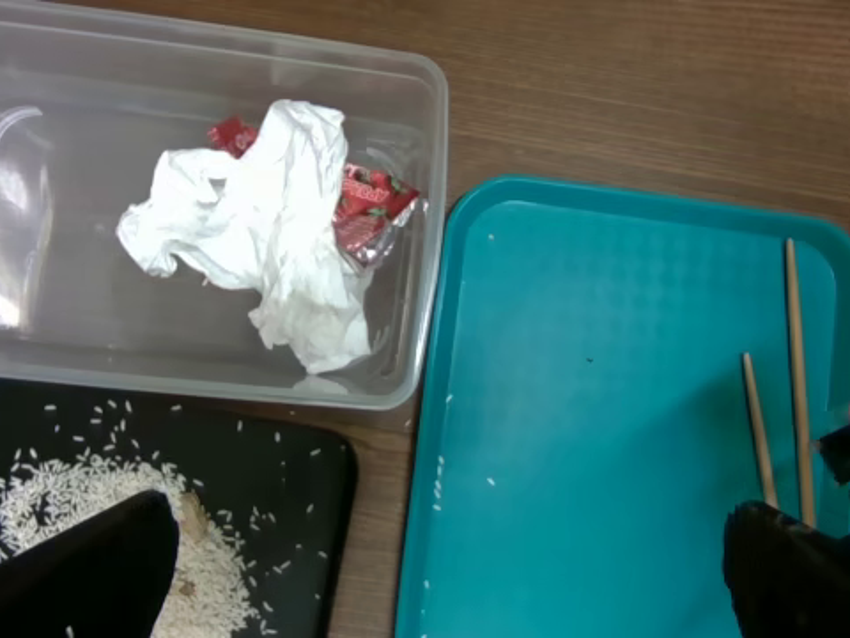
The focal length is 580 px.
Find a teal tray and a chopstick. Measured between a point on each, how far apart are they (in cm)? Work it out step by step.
Teal tray: pixel (611, 293), depth ~ 40.2 cm
Chopstick: pixel (748, 365), depth ~ 40.4 cm
Difference across the image ~ 11.0 cm
Depth difference = 40.4 - 40.2 = 0.2 cm
Distance = sqrt(difference across the image**2 + depth difference**2) = sqrt(11.0**2 + 0.2**2) = 11.0 cm
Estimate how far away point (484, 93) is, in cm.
40.7
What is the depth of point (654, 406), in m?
0.40
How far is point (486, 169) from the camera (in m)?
0.40
